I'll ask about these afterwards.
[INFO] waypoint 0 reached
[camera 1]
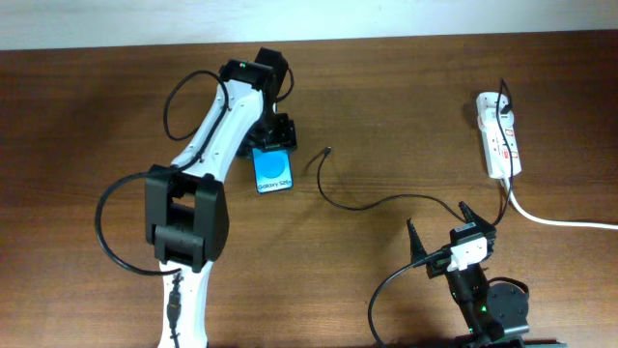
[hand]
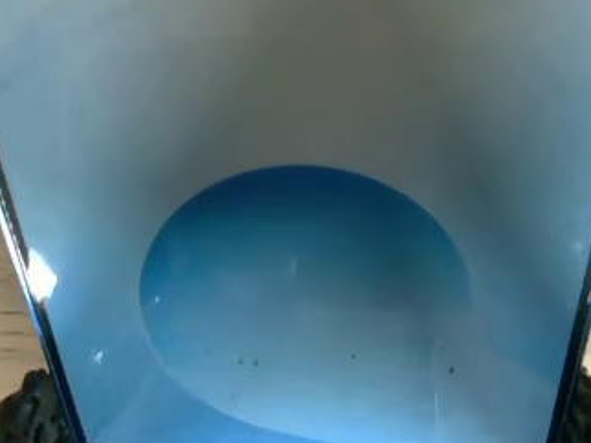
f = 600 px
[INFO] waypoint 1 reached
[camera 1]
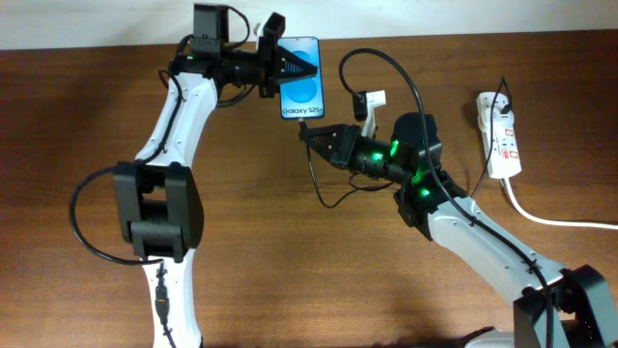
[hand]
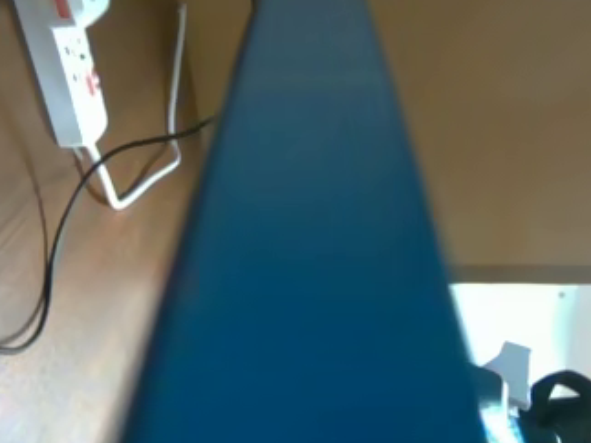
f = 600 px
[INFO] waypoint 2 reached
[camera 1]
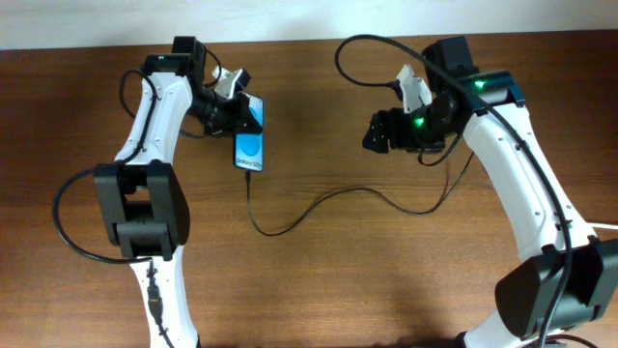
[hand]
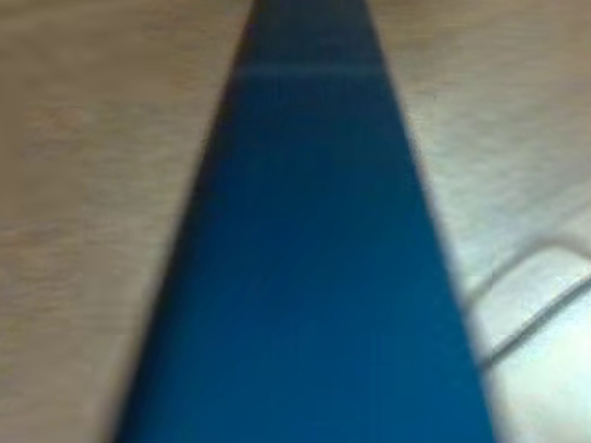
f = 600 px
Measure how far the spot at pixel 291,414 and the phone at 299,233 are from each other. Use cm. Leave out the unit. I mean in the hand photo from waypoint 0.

3.1

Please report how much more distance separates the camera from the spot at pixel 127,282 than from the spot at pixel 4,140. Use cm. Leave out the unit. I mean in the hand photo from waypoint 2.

3.0

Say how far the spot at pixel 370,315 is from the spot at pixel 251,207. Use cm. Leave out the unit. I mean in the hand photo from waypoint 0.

2.2

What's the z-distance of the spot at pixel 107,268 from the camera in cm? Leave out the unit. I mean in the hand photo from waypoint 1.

59.1

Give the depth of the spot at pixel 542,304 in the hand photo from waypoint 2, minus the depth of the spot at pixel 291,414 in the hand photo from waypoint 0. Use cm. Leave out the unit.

23.6

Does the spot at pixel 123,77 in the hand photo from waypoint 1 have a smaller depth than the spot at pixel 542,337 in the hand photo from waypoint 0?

no

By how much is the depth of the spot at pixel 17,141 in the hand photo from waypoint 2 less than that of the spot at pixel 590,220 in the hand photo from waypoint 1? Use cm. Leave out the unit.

76.8

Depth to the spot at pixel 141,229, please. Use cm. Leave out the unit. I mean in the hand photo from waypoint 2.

17.7

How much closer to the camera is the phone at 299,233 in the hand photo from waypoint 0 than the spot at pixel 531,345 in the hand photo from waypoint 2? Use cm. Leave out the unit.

25.6

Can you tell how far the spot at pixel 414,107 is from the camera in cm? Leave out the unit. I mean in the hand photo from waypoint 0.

6.4

